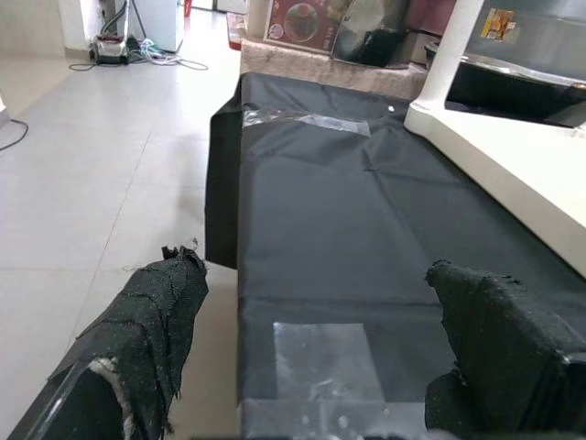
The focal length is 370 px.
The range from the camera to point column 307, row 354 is 20.7cm.
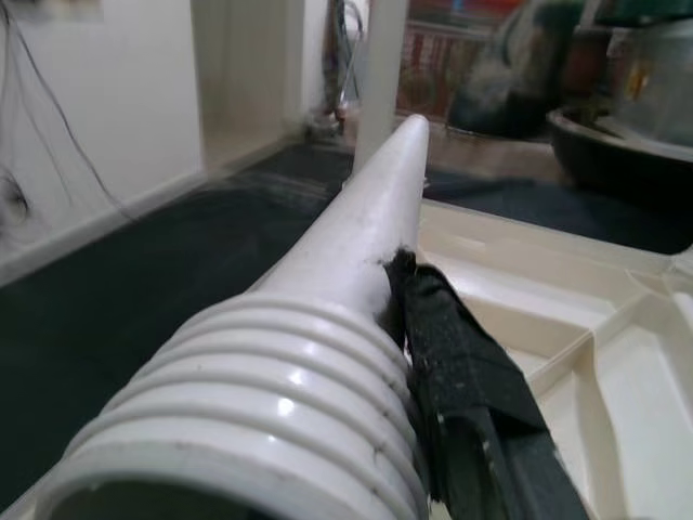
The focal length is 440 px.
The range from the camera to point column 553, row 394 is 26.2cm.
